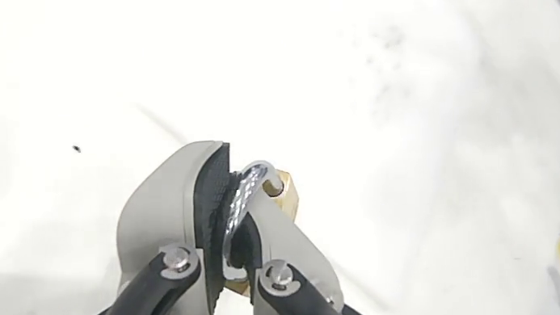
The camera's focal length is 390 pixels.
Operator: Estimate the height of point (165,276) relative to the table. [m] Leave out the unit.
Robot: 0.102
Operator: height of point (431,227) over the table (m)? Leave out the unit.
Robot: 0.000
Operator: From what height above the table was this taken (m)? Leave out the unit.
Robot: 0.188
